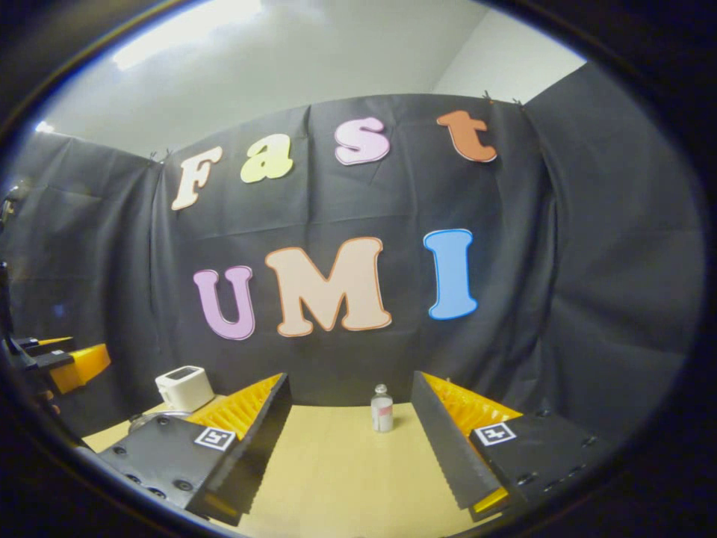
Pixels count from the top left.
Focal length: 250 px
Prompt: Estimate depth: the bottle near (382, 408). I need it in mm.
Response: 511

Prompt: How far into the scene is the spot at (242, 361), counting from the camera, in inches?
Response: 28.4

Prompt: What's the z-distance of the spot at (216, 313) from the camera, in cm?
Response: 72.2

